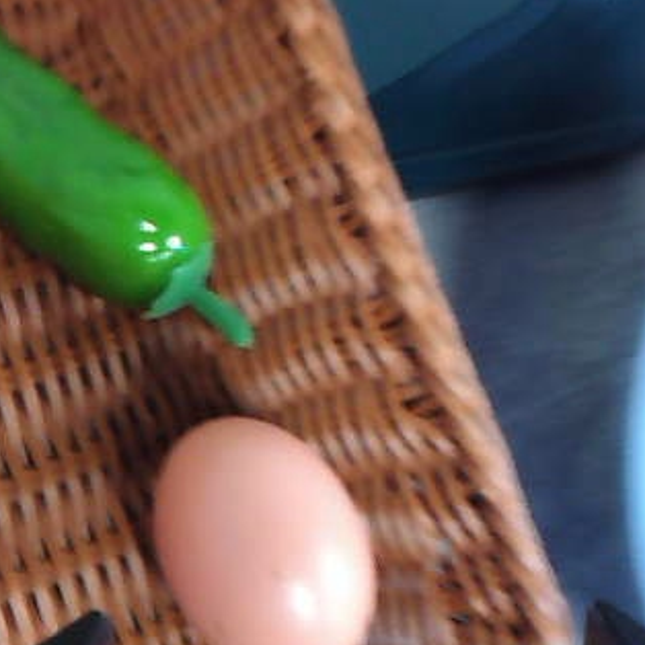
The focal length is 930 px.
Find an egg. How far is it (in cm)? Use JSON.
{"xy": [261, 535], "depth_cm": 19.3}
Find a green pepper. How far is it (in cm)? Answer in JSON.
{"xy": [83, 192], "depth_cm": 19.3}
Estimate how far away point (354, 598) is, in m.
0.200
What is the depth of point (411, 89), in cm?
30.1
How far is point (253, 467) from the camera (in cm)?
20.0
